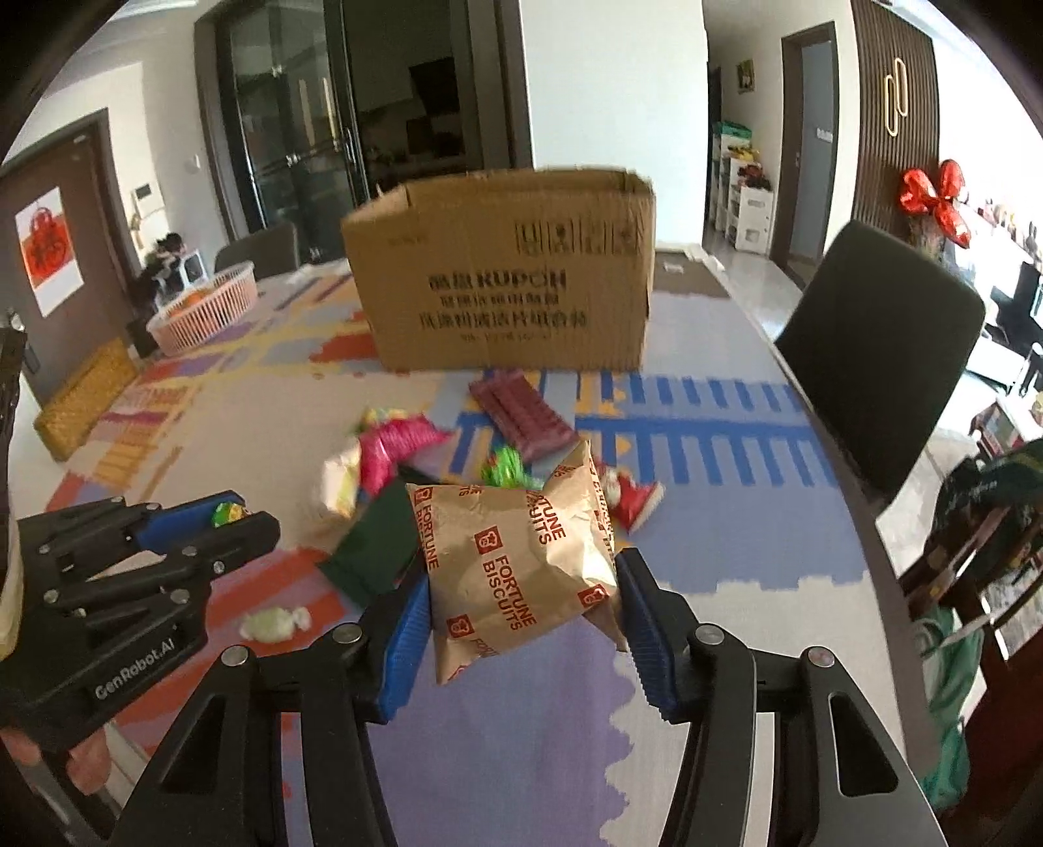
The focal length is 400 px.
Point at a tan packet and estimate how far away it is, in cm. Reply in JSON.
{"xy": [519, 563], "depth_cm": 9.3}
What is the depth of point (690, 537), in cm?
21.1
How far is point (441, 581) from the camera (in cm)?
9.6
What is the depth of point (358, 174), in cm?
128.2
